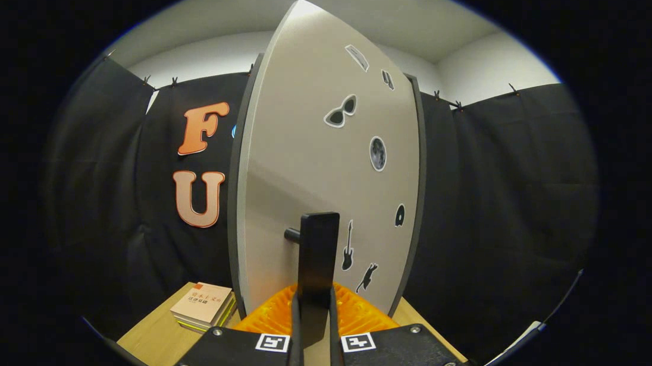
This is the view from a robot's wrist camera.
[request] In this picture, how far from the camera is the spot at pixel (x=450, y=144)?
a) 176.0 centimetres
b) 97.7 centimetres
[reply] b
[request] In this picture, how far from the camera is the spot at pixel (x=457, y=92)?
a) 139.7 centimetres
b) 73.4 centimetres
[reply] a
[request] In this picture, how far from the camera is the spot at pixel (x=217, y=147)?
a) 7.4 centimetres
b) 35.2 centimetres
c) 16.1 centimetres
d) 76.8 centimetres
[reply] d
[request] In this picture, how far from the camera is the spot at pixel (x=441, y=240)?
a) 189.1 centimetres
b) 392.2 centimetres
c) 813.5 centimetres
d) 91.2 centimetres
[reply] d
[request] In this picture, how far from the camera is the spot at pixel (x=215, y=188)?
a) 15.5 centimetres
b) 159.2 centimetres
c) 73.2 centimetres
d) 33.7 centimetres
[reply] c
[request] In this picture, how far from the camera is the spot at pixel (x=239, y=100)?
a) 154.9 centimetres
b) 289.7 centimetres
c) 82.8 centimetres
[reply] c
